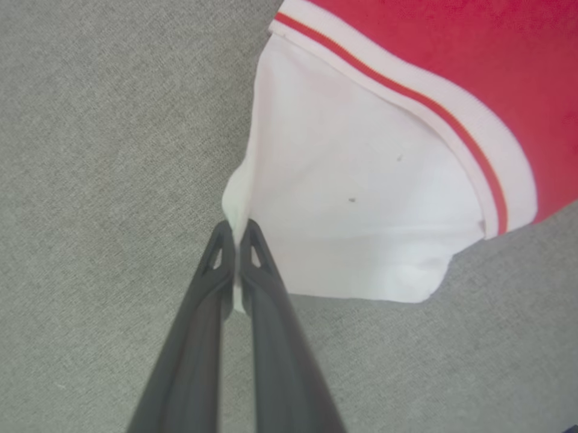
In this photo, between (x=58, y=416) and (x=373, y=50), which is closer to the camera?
(x=373, y=50)

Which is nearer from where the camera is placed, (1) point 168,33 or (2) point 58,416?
(1) point 168,33

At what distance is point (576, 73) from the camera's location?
13.5 cm

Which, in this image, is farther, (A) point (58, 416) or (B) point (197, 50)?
(A) point (58, 416)

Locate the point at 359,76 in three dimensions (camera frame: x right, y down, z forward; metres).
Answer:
(0.034, -0.068, 0.146)

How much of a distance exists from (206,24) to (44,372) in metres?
0.234

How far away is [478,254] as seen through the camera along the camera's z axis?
0.159 metres

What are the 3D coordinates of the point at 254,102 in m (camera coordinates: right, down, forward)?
(-0.016, -0.055, 0.140)

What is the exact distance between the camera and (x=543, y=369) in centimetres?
17.6

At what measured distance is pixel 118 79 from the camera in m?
0.147

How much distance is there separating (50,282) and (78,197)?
0.058 m

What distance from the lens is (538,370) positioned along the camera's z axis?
0.176 m

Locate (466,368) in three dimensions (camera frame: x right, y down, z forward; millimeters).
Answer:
(96, 83, 172)

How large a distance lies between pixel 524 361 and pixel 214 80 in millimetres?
226

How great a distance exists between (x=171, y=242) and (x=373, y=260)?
0.107 m

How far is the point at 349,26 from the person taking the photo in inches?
5.59

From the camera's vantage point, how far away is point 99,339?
0.544 ft

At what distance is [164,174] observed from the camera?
0.499ft

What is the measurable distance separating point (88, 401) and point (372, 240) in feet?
0.658

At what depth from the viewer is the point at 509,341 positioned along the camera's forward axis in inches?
6.71

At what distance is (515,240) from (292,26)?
6.04 inches
